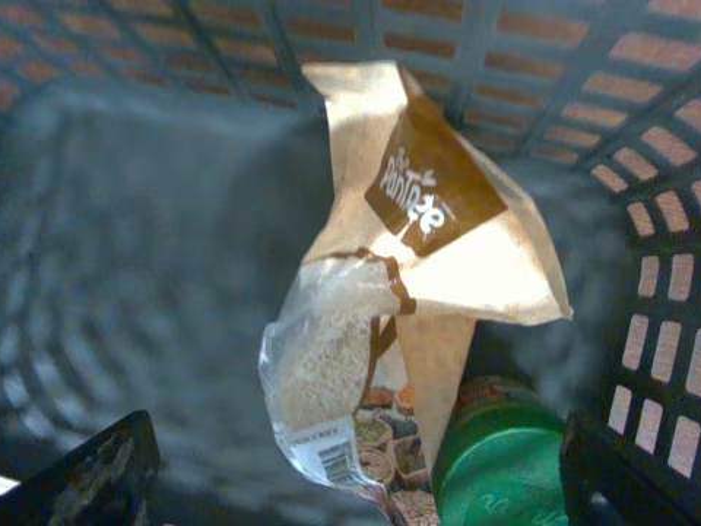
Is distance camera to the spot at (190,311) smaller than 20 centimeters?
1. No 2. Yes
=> 1
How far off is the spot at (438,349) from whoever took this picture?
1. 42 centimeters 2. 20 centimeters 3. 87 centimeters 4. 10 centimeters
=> 2
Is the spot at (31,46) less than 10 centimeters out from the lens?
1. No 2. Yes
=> 1
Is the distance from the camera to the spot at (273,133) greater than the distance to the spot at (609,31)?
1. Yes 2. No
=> 1
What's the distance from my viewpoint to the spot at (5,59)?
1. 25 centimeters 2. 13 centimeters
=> 1
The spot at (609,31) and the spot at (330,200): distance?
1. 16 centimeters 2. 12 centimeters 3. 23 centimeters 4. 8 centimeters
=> 1
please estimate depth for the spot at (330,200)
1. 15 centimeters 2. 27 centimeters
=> 2
